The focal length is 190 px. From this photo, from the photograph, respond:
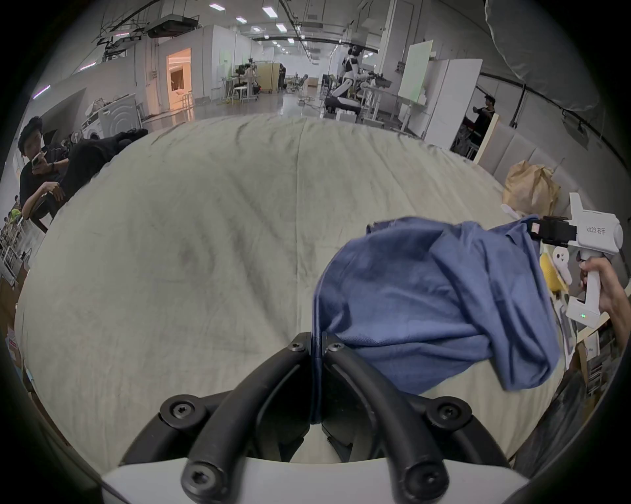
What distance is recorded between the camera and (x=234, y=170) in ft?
1.059

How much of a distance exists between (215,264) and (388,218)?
0.837 feet

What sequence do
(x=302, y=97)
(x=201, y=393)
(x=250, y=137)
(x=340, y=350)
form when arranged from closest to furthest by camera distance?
(x=340, y=350) → (x=201, y=393) → (x=250, y=137) → (x=302, y=97)

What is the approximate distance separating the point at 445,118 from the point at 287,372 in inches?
136.64

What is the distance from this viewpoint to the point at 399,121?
3.580 m

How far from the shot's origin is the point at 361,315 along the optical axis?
0.525 feet

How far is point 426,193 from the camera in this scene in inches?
14.47

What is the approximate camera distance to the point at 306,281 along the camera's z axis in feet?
0.637

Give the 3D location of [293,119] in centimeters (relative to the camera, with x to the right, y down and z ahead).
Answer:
(-9.1, -54.3, 63.4)

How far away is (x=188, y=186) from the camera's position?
10.99 inches

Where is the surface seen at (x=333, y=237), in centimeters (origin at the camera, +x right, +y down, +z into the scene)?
(2.3, -2.0, 23.9)

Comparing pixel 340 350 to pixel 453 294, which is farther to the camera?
pixel 453 294

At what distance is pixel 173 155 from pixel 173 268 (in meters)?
0.414

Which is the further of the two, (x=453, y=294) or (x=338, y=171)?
(x=338, y=171)

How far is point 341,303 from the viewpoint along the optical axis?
0.162m

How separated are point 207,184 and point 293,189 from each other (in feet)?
0.520

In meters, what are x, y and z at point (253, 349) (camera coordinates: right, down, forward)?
(-0.054, 0.085, 0.144)

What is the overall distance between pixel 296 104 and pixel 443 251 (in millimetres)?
4796

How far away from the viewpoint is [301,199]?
0.922 feet

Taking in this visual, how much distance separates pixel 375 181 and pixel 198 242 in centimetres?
33.7

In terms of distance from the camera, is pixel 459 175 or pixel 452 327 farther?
pixel 459 175

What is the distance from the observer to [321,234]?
24.0 cm

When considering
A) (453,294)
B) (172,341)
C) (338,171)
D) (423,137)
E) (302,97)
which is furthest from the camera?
(302,97)
